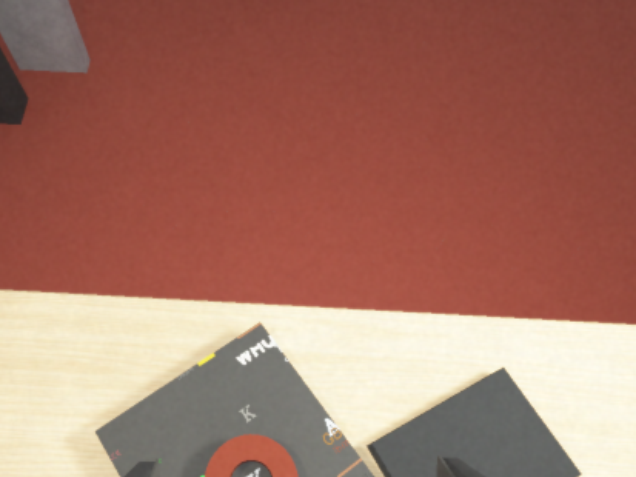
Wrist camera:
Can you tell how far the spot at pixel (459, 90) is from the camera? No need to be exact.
6 ft
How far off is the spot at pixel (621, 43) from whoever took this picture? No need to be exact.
7 ft
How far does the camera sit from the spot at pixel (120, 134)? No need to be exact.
5 ft
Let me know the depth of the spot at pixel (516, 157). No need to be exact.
6 ft
